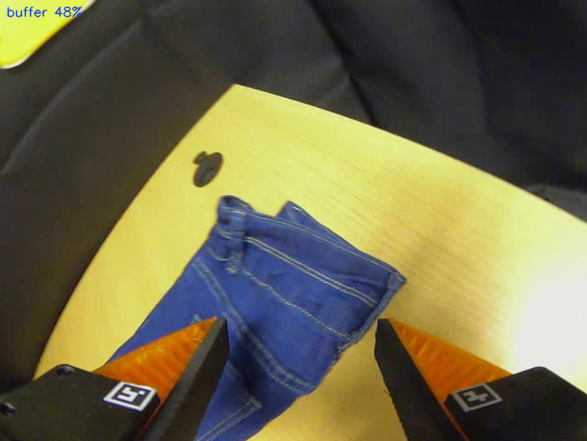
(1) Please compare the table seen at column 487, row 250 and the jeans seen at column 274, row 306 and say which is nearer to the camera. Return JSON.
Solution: {"answer": "table"}
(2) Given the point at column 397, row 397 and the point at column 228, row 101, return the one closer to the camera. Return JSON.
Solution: {"answer": "point at column 397, row 397"}
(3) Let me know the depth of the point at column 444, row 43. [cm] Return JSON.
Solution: {"answer_cm": 36.8}
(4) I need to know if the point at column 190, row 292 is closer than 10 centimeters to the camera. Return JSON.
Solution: {"answer": false}
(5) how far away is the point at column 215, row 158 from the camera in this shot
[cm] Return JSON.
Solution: {"answer_cm": 38.6}
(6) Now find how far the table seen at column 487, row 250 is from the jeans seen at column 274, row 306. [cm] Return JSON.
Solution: {"answer_cm": 15.9}
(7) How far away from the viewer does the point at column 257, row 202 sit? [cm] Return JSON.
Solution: {"answer_cm": 30.1}
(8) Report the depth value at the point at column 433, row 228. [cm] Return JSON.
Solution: {"answer_cm": 18.9}
